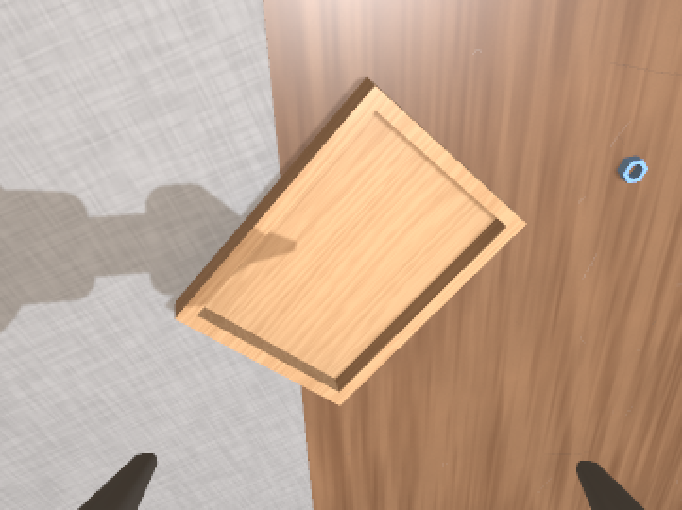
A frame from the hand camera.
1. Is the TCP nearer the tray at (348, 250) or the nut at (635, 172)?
tray
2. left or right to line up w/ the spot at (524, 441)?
right
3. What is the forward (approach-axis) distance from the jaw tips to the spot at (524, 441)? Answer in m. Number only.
0.182
